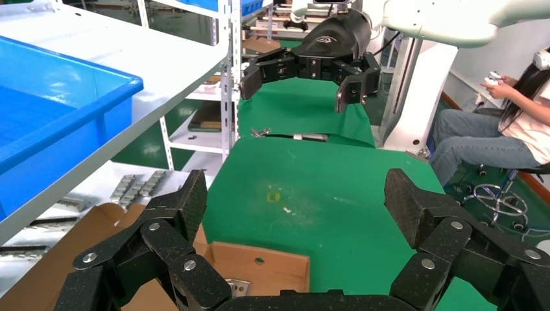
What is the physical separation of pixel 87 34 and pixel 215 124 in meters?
1.083

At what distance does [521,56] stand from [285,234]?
279.1 cm

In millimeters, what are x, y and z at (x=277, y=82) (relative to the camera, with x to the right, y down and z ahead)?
(11, -377, 1389)

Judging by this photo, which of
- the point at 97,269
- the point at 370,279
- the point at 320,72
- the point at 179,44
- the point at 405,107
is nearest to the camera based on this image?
the point at 97,269

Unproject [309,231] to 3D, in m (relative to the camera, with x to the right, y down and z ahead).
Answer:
(0.069, 0.151, 0.586)

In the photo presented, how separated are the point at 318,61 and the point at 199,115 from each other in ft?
5.264

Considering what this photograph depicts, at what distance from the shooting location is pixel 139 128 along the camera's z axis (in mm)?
391

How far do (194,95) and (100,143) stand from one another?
1.181 meters

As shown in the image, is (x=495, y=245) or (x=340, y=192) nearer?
(x=495, y=245)

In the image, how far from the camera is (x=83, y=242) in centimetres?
45.9

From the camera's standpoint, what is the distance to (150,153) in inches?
85.43

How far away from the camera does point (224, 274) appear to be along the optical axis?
493mm

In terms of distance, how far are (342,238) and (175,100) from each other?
41.6 centimetres

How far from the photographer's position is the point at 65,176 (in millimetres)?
279

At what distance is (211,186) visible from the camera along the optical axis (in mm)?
689

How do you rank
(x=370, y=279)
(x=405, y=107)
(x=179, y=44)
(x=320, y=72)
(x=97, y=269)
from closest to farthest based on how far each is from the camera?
1. (x=97, y=269)
2. (x=320, y=72)
3. (x=370, y=279)
4. (x=179, y=44)
5. (x=405, y=107)

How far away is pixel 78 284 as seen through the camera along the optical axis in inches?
3.23

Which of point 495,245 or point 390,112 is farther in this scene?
point 390,112

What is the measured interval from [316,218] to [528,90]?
1.508 metres

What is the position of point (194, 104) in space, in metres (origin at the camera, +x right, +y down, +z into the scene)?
(-0.858, -0.574, 2.971)

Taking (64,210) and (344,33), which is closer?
(344,33)

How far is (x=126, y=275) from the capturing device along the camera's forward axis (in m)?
0.098

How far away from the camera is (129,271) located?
0.324 ft
